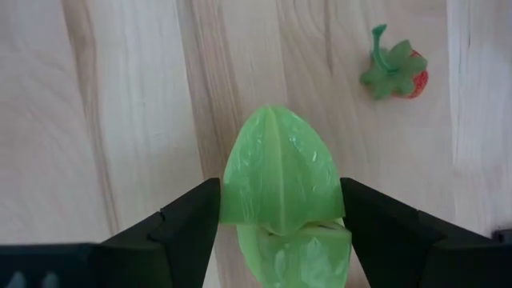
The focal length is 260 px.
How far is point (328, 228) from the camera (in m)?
0.096
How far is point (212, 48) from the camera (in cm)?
12.1
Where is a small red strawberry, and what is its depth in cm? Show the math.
Position in the image: (397, 75)
Endpoints: (372, 60), (427, 73)
Size in the image = sqrt((427 - 372)**2 + (73 - 60)**2) = 57 px
Actual size ~ 2.5 cm
Depth = focal length * actual size / size in the image = 260 * 2.5 / 57 = 11.4 cm
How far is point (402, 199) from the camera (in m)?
0.144
